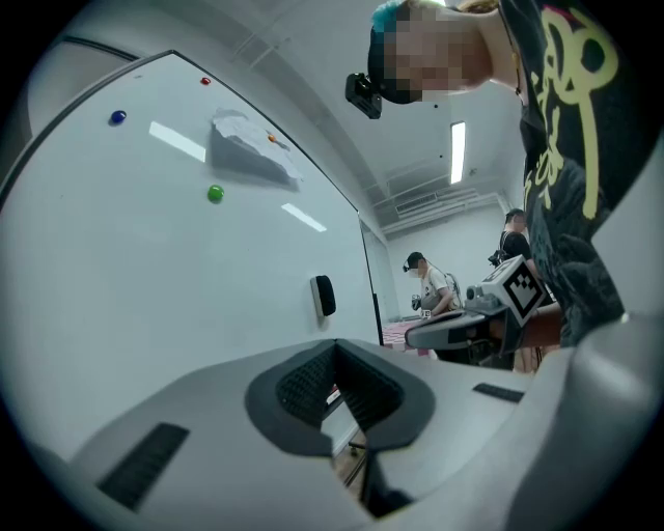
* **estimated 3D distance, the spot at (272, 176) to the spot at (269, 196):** 76 mm.
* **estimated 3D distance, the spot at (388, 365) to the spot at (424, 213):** 3951 mm.
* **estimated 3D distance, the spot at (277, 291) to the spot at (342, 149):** 2726 mm.
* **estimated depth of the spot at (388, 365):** 70 mm.
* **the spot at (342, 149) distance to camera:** 2199 mm.
